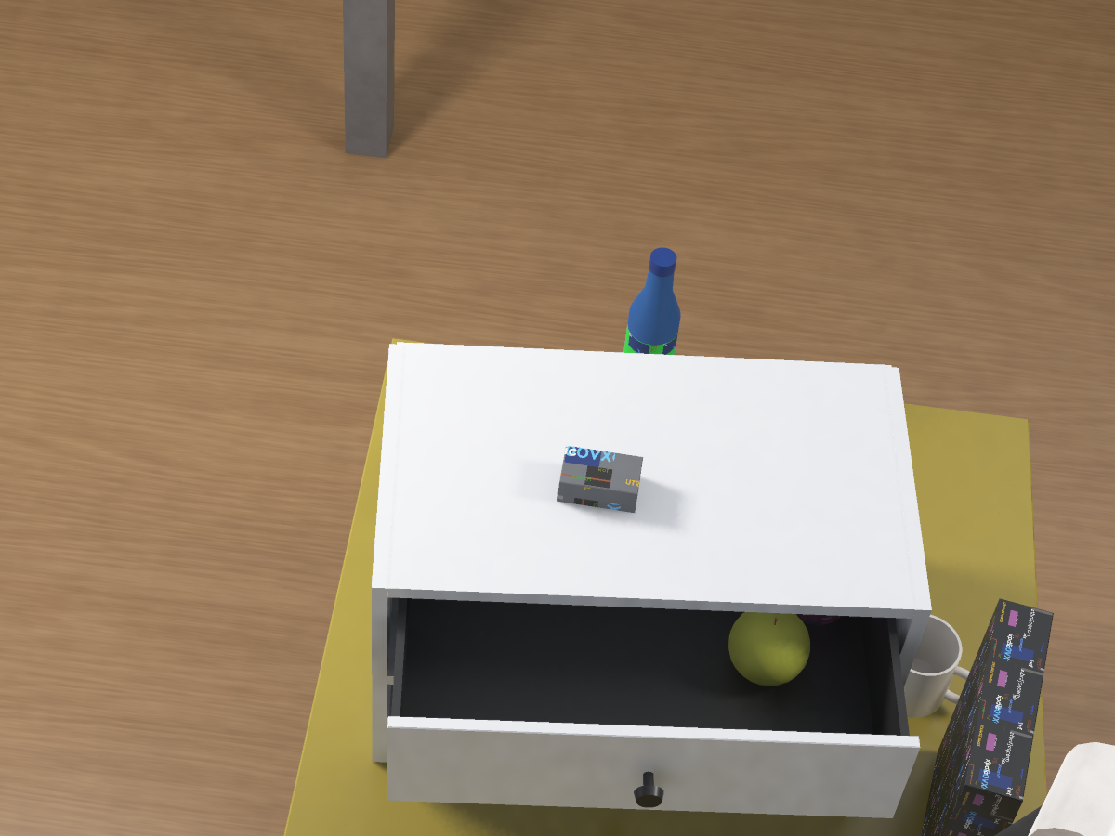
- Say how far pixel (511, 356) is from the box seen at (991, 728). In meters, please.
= 0.60
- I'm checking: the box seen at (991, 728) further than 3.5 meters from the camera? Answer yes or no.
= no
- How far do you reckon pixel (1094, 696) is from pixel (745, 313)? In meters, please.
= 0.87
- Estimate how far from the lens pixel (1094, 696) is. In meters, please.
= 3.02
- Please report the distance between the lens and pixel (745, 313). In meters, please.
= 3.46
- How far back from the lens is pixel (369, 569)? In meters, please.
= 2.31
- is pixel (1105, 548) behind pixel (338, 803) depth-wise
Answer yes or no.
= yes
